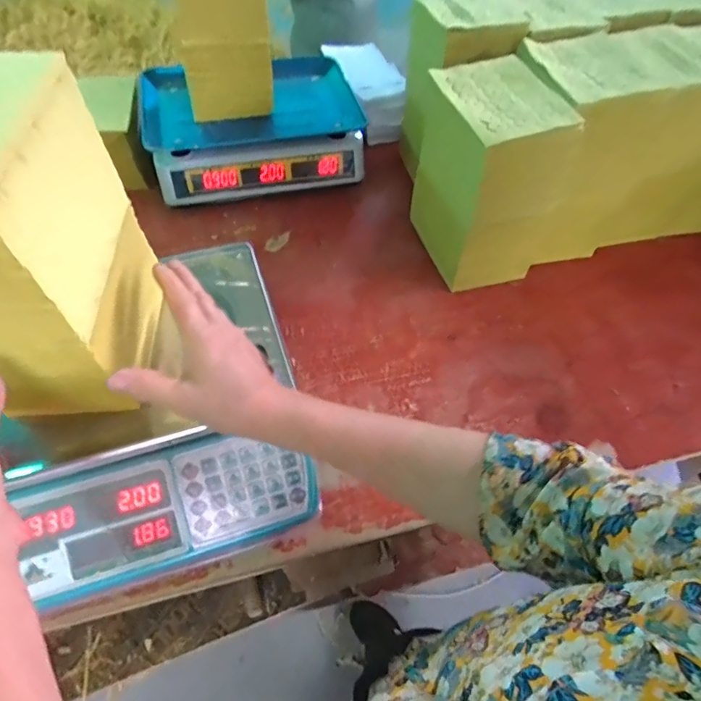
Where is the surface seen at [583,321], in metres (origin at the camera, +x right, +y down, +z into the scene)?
(0.316, -0.040, 0.626)

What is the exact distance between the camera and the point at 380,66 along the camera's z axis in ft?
2.88

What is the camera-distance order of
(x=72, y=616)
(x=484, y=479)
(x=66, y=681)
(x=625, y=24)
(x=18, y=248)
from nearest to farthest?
(x=18, y=248)
(x=484, y=479)
(x=72, y=616)
(x=625, y=24)
(x=66, y=681)

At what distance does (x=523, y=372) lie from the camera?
23.06 inches

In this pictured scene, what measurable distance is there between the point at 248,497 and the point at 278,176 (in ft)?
1.63

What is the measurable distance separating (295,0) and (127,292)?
7.378 ft

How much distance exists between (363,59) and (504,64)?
42.9cm

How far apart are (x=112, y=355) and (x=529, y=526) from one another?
0.34m

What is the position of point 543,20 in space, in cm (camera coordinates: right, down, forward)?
(27.4, -46.8, 65.5)

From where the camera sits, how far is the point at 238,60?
0.65 m

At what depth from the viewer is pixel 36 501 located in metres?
0.40

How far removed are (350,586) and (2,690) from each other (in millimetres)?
753

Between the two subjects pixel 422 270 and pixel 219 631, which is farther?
pixel 219 631

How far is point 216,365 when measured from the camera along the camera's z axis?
35.6cm

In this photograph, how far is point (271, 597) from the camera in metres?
0.90

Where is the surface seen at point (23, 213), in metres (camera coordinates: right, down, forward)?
(-0.195, -0.081, 0.276)

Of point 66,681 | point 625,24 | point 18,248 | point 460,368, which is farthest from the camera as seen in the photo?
point 66,681

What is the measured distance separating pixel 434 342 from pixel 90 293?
405 mm

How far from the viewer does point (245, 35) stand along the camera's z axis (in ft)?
2.06

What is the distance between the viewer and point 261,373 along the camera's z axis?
384 millimetres

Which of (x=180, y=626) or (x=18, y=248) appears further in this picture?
(x=180, y=626)

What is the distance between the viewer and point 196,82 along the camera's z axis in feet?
2.19

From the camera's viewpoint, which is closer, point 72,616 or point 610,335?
point 72,616
